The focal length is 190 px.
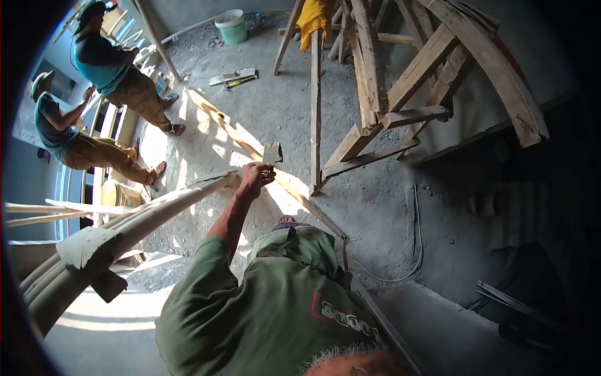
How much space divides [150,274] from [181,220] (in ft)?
1.706

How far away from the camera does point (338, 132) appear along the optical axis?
1439 millimetres

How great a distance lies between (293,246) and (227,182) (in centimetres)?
75.5

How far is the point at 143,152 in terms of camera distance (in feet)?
4.609

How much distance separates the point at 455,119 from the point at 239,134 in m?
1.488

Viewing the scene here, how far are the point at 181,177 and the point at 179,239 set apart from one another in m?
0.504

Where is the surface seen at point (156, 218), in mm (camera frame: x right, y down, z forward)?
(-451, 72, 476)

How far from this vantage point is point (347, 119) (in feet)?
4.790

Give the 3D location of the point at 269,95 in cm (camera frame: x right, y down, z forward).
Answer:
(-26.5, -85.1, 146.9)

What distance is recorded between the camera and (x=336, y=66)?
1489 millimetres

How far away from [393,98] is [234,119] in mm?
1311

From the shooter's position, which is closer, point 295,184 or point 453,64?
point 453,64

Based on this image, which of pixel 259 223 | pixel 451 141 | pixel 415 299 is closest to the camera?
pixel 451 141

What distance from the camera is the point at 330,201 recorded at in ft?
4.620

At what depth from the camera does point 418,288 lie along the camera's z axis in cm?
113.4

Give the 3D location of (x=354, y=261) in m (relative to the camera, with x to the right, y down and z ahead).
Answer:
(0.410, 0.508, 1.391)

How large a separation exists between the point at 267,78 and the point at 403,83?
1384 millimetres

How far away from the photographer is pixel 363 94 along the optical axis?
2.122 ft

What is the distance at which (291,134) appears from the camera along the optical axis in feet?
4.697

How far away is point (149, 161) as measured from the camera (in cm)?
136.8

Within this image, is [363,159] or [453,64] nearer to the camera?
[453,64]

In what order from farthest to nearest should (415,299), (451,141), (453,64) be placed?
1. (415,299)
2. (451,141)
3. (453,64)
